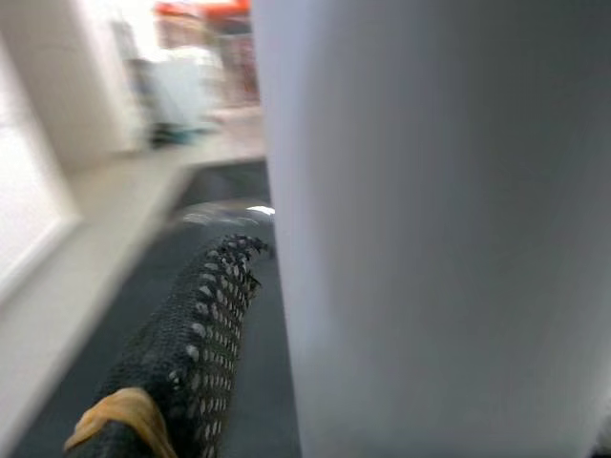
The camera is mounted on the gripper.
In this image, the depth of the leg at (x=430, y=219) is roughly 4.8 cm.
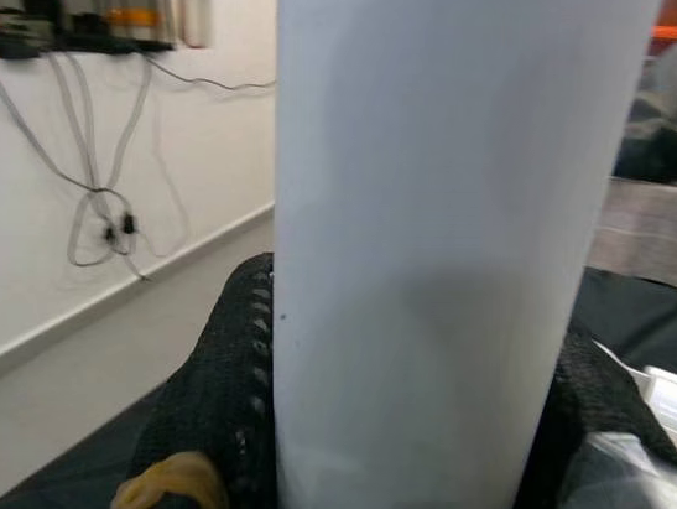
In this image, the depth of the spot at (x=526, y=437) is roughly 6.3 cm.
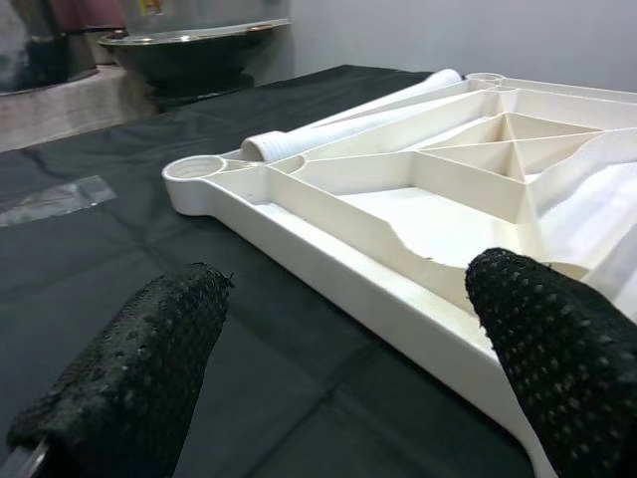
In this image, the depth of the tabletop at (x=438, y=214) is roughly 29.1 cm.
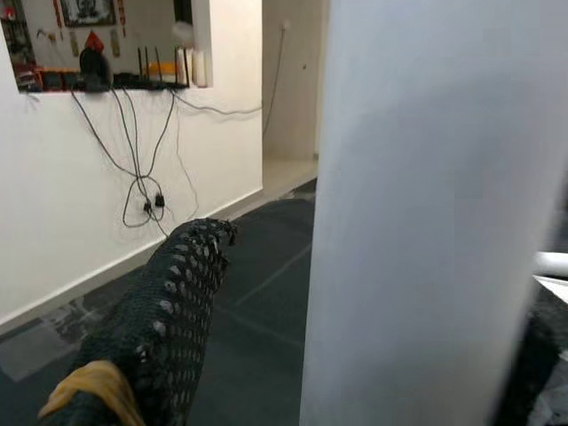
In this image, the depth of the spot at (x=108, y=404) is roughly 5.6 cm.
